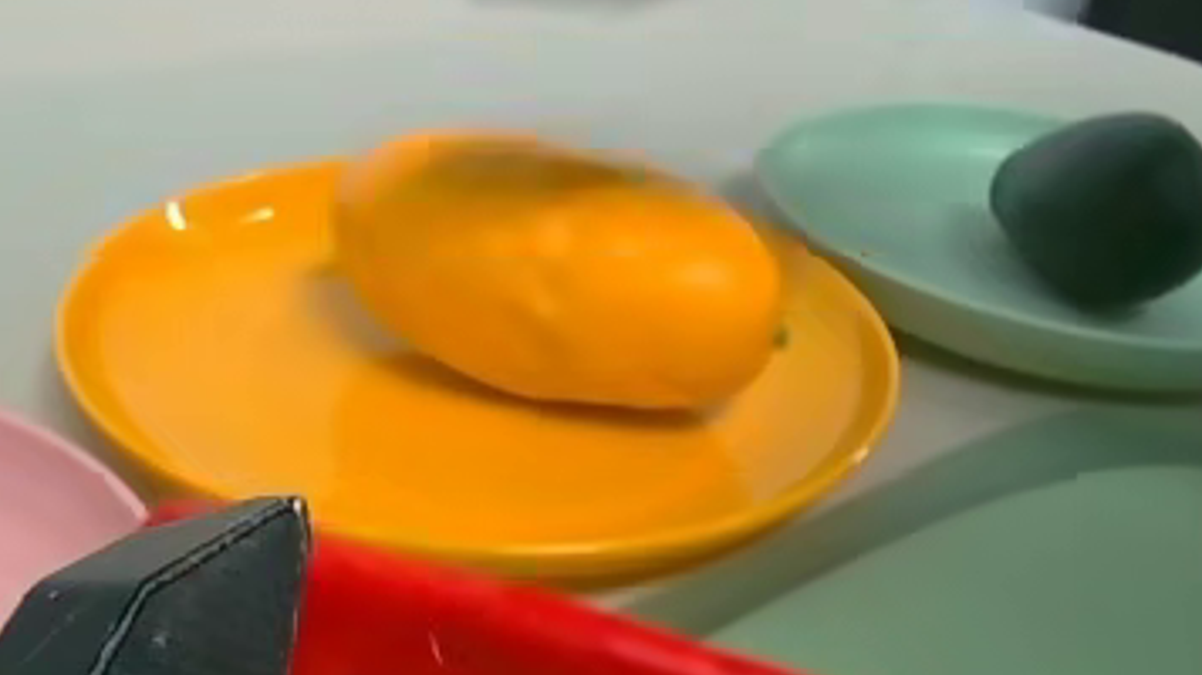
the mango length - 0.103 meters
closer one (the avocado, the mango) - the mango
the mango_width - 0.055 meters
